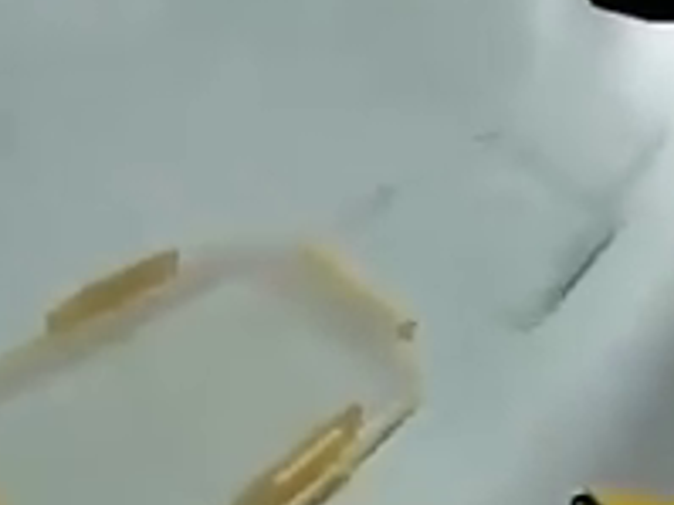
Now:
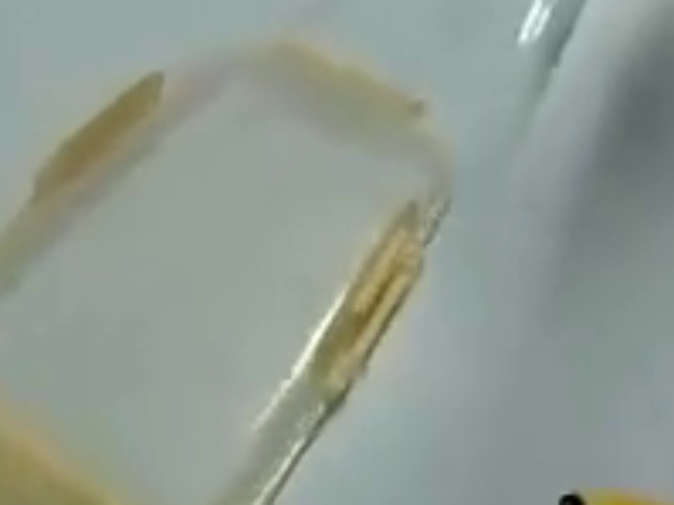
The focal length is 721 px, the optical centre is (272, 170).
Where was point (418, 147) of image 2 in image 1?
[395, 363]
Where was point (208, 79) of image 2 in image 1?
[226, 265]
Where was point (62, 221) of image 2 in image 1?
[66, 353]
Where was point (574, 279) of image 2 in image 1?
[502, 504]
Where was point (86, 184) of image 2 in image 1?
[95, 329]
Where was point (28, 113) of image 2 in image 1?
[66, 257]
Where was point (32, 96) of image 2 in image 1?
[73, 243]
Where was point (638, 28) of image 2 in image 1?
[647, 283]
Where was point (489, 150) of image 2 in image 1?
[459, 377]
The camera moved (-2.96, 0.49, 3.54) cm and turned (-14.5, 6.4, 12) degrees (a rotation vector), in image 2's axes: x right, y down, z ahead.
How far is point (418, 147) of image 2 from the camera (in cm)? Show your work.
Same point in image 1: (395, 363)
Lens distortion: too large to triangulate
Depth by eye ~ 26.7 cm
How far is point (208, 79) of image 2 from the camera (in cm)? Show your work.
Same point in image 1: (226, 265)
Lens distortion: small
With the camera's turn undone = (226, 265) rotated by (14.5, -6.4, -12) degrees = (146, 99)
Disparity in x = 146 - 208 = -62 px
Pixels from centre = 146 - 272 = -126 px
Depth = (focal length * move right - pixels from centre * move ahead) / disparity = (721 * (-2.96) - (-126) * 3.54) / (-62) = (-2134.16 - (-446.04)) / (-62) = -1688.12 / (-62) = 27.2 cm
